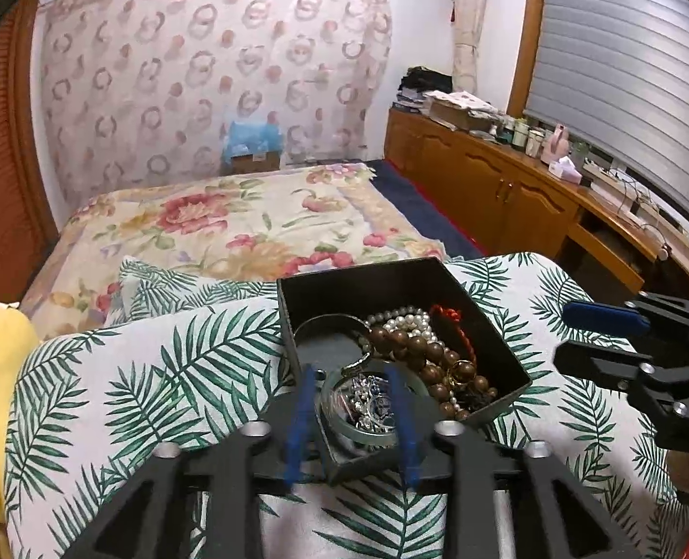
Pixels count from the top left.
Between the spot at pixel (575, 184) and the spot at pixel (392, 102), the more distant from the lens is the spot at pixel (392, 102).
Between the spot at pixel (390, 167) and the spot at pixel (299, 520), the more distant from the lens is the spot at pixel (390, 167).
Between the spot at pixel (540, 186) and the spot at pixel (589, 207), the more distant from the lens is the spot at pixel (540, 186).
In this image, the depth of the spot at pixel (313, 178) is roughly 120.1 centimeters.
